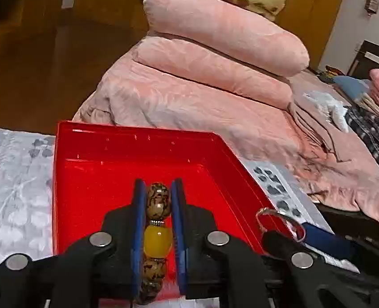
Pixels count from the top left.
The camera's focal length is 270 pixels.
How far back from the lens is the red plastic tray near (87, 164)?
Measured from the camera, the red plastic tray near (87, 164) is 379 mm away.
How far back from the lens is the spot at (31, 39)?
Measured from the camera, the spot at (31, 39) is 1981 mm away.
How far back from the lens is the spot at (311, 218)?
Measured from the camera, the spot at (311, 218) is 443 mm away.
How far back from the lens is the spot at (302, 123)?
Measured from the camera, the spot at (302, 123) is 971 mm away.
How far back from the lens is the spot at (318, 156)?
Measured from the camera, the spot at (318, 156) is 883 mm away.
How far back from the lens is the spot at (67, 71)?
Measured from the camera, the spot at (67, 71) is 1742 mm away.
